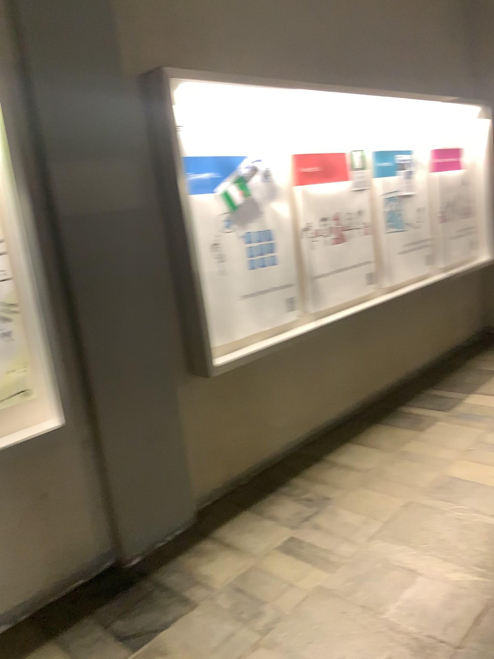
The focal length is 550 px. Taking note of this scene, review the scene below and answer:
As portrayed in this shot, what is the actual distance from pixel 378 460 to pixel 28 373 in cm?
204

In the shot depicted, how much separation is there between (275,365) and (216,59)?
174cm

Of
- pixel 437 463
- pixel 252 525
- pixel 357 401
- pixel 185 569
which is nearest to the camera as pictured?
pixel 185 569

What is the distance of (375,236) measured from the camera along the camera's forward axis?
3.90 m

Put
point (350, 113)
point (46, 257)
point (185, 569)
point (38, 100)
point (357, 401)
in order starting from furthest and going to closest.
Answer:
point (357, 401) > point (350, 113) > point (185, 569) > point (46, 257) > point (38, 100)

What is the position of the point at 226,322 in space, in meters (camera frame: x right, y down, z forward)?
(-0.11, 0.00, 3.08)

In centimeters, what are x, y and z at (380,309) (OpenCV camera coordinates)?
(98, -10, 398)

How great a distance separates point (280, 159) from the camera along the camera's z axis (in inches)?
126

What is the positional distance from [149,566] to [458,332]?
326 centimetres

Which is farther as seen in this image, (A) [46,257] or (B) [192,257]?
(B) [192,257]

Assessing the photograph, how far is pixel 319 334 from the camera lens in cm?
356

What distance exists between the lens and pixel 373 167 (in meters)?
3.76

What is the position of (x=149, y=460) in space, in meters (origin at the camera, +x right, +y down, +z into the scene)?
(-0.46, 0.67, 2.64)

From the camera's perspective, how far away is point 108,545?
2.54 meters

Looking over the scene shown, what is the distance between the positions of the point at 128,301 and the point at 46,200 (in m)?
0.55

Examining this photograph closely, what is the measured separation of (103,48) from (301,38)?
64.9 inches

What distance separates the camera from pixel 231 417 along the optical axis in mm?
3080

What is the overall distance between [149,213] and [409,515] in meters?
1.87

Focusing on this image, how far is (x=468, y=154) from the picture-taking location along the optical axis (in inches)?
174

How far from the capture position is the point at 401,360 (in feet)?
13.9

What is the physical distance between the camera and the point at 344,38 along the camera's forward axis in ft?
12.6

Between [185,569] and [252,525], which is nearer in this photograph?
[185,569]

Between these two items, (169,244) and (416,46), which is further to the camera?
(416,46)
